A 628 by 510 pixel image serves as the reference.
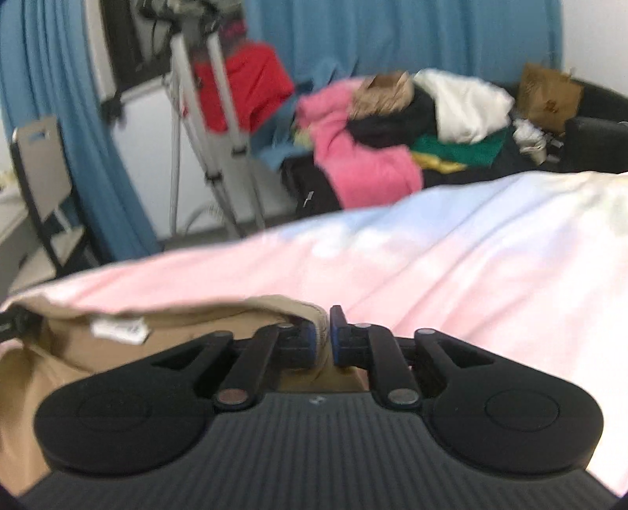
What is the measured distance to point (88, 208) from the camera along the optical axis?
1022 mm

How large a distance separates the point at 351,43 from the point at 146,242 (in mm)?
1343

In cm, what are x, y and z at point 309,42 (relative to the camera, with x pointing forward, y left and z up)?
(92.4, 3.6, 77.3)

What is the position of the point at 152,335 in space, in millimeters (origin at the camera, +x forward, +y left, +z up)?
(145, 97, -53)

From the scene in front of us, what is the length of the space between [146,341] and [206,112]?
0.888m

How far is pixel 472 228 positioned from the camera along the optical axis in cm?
22.3

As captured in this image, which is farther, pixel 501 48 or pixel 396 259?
pixel 501 48

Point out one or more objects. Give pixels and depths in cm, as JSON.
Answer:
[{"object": "sheet", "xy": [471, 267], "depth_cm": 18.9}, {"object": "label", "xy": [120, 330], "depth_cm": 14.5}]

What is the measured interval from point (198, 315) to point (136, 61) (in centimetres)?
153.0

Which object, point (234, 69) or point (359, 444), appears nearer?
point (359, 444)

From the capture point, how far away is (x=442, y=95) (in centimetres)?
71.4

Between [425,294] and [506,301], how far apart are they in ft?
0.184

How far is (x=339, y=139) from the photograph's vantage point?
85.5 cm

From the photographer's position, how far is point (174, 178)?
2.658ft

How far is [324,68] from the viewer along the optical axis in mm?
974

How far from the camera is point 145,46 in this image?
98.7 centimetres

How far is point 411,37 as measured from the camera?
3.112 feet

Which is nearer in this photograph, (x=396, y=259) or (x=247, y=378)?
(x=247, y=378)
